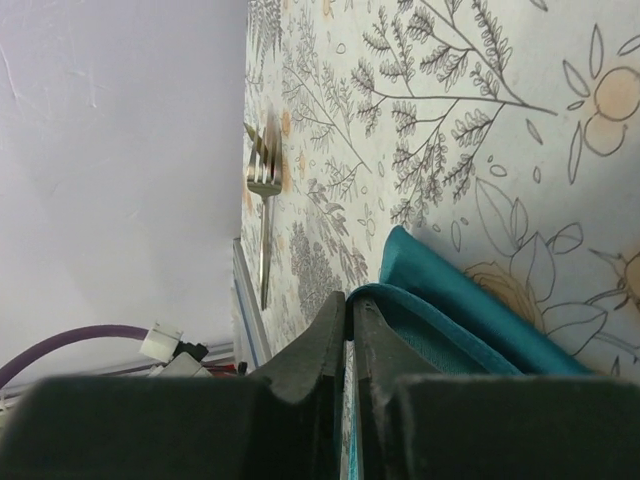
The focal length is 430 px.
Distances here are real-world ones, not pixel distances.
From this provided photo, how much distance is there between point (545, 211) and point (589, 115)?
2.5 centimetres

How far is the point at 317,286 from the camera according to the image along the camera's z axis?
293 mm

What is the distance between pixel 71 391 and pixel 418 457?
0.027m

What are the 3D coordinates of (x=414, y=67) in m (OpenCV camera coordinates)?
(0.034, -0.061, 0.152)

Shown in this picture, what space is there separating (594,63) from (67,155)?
0.540 meters

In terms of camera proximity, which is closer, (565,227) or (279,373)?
(279,373)

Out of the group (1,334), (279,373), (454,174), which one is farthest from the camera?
(1,334)

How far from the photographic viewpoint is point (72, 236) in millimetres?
581

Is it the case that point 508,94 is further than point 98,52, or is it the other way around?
point 98,52

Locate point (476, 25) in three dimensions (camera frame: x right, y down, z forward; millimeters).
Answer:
(44, -61, 119)

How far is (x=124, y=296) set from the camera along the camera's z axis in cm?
68.3

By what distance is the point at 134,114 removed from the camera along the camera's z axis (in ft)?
1.612

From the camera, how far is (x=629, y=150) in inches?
3.22

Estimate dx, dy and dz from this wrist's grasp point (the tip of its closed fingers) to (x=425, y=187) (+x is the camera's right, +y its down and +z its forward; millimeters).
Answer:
(27, -39, 5)

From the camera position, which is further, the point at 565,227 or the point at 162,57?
the point at 162,57

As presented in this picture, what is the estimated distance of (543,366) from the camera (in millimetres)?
105

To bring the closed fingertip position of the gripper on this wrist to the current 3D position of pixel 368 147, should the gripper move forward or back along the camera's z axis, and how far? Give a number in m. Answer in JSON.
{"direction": "forward", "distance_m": 0.046}

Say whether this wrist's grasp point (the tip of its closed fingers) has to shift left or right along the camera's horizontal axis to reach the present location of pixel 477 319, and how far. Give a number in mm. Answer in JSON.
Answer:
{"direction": "right", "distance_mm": 36}

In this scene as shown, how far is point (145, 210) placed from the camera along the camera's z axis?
585 mm

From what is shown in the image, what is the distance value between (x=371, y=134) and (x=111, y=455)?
17.5 cm

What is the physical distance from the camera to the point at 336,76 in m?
0.219

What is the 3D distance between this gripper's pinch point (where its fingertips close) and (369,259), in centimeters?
6.1

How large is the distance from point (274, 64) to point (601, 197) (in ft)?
0.951

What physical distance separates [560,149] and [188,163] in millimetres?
512

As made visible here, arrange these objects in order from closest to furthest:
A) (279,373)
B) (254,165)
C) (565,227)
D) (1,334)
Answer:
(279,373), (565,227), (254,165), (1,334)

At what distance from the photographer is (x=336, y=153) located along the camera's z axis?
23.1 cm

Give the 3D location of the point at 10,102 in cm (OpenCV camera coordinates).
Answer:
(-30.5, -13.6, 45.0)
